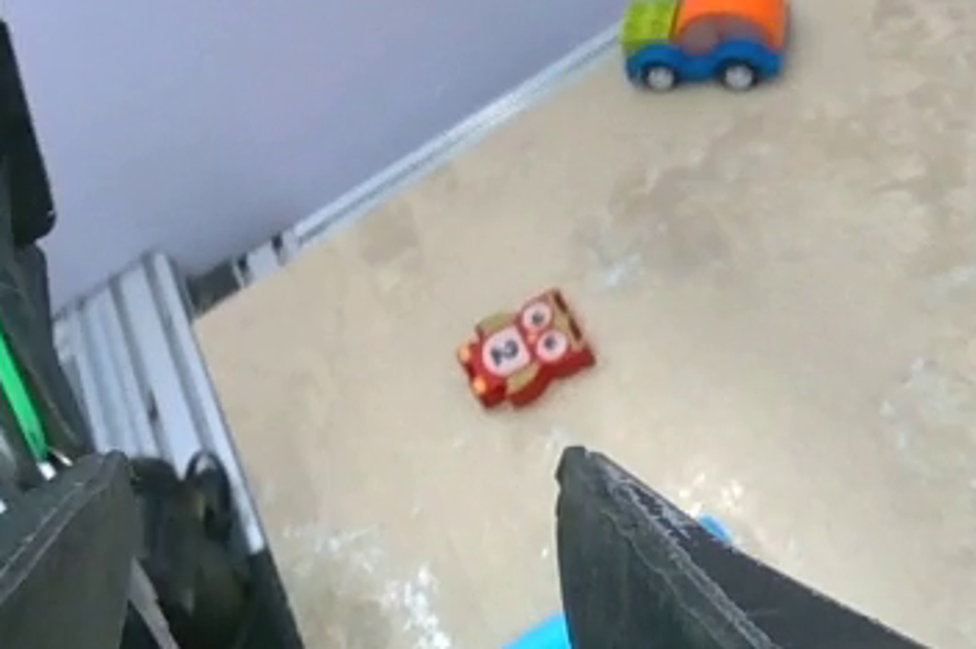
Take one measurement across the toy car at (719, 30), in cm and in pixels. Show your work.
Physical size ≈ 9.6 cm
Opposite edges: (622, 30), (786, 30)
Size in pixels = 786 - 622 = 164 px
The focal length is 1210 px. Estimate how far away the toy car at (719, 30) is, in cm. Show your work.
Depth = focal length * physical size / size in pixels = 1210 * 9.6 / 164 = 70.8 cm
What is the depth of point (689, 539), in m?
0.111
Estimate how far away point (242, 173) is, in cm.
85.6
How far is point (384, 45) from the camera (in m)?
0.817
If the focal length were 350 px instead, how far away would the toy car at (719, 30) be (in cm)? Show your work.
Depth = focal length * physical size / size in pixels = 350 * 9.6 / 164 = 20.5 cm
